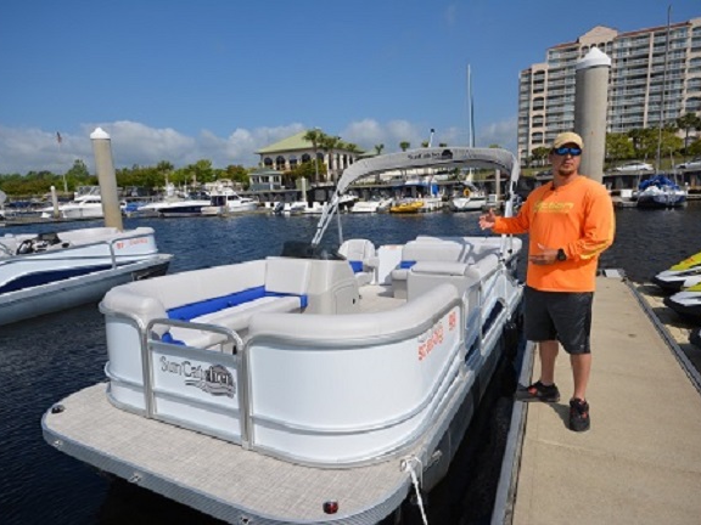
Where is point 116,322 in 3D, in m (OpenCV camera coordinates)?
(-1.93, 0.50, 3.66)

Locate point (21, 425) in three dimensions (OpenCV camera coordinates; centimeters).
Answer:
(-457, 227, 618)

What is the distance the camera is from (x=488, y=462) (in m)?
4.85

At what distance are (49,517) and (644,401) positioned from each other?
19.0 ft

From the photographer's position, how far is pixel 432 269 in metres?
5.15

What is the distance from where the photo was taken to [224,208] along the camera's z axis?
6114 centimetres

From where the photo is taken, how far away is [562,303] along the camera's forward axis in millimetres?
3328

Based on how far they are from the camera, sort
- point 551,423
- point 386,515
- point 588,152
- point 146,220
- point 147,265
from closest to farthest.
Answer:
point 386,515
point 551,423
point 588,152
point 147,265
point 146,220

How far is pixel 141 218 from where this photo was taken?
6462 cm

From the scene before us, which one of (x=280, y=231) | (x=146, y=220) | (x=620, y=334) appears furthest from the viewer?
(x=146, y=220)

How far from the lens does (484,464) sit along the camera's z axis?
480 centimetres

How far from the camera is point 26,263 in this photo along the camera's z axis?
1106 cm

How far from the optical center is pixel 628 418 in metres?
3.76

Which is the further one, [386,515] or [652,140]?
[652,140]

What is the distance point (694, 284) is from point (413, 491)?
28.0 feet

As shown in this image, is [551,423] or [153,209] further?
[153,209]

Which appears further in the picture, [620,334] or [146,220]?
[146,220]

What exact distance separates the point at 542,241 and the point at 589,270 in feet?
1.30

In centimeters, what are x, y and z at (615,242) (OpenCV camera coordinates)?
(1421, -108, 2325)

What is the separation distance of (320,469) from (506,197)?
4361 mm

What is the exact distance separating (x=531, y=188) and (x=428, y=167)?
2.02m

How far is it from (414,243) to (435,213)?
150 feet

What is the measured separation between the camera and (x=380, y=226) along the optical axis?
4051 centimetres
